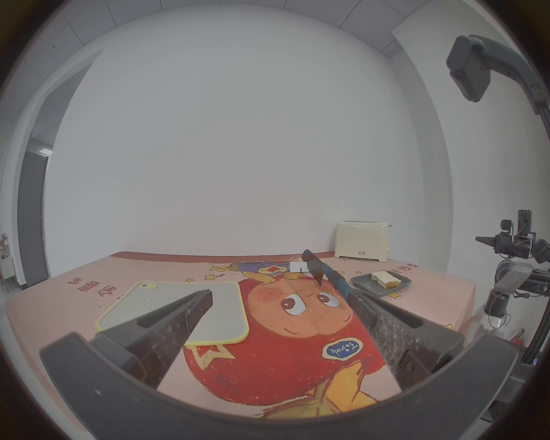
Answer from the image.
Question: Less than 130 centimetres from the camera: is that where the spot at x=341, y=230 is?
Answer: Yes.

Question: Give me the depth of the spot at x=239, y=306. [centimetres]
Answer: Close to 26.3 centimetres.

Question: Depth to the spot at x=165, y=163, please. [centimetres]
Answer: Its depth is about 54.3 centimetres.

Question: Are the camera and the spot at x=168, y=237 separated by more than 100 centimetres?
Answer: No.

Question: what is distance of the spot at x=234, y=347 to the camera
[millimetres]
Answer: I'd say 162 millimetres.

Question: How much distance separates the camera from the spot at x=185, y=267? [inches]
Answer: Maybe 17.1 inches.

